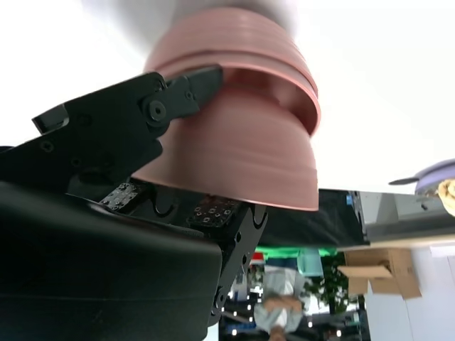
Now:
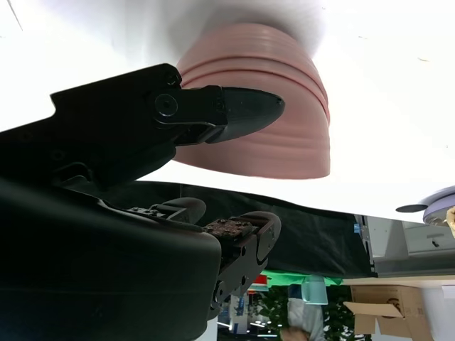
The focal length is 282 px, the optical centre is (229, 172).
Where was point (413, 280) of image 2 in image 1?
[403, 243]
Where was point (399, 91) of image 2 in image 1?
[392, 72]
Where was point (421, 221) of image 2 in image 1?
[413, 193]
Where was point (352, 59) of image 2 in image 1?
[341, 42]
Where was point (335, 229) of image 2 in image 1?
[327, 201]
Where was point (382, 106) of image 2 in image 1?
[374, 88]
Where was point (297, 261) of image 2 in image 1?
[291, 236]
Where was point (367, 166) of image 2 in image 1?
[358, 146]
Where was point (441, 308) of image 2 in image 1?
[429, 266]
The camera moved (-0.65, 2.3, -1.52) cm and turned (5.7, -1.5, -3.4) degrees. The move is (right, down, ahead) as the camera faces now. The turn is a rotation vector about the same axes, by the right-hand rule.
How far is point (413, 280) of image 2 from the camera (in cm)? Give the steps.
Match in image 1: (403, 243)
Lens distortion: small
Corrected for the turn = (403, 243) rotated by (-5.7, 1.5, 3.4) degrees = (414, 286)
Disparity in y = 286 − 280 = 6 px, too small to triangulate
Depth ≈ 159.7 cm
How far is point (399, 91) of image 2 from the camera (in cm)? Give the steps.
Match in image 1: (392, 72)
Lens distortion: small
Corrected for the turn = (392, 72) rotated by (-5.7, 1.5, 3.4) degrees = (402, 111)
Disparity in y = 111 − 91 = 20 px
Pixels from centre = 111 − 172 = -61 px
Depth = (focal length × move down − pixels from centre × move ahead) / disparity = (282 × 2.3 − (-61) × (-1.52)) / 20 = (648.6 − 92.72) / 20 = 555.88 / 20 = 27.8 cm
